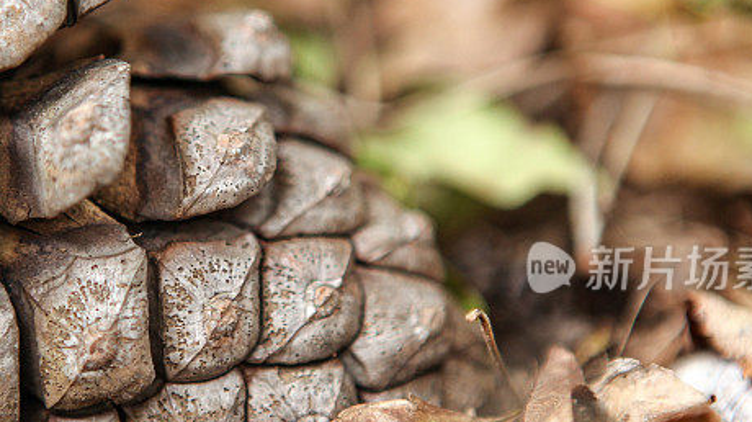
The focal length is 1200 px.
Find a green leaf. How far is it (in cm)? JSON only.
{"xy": [474, 149], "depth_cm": 19.8}
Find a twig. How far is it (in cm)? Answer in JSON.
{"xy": [494, 349], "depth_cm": 14.2}
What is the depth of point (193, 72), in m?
0.144
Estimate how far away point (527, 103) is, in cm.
20.8
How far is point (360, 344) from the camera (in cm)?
14.4
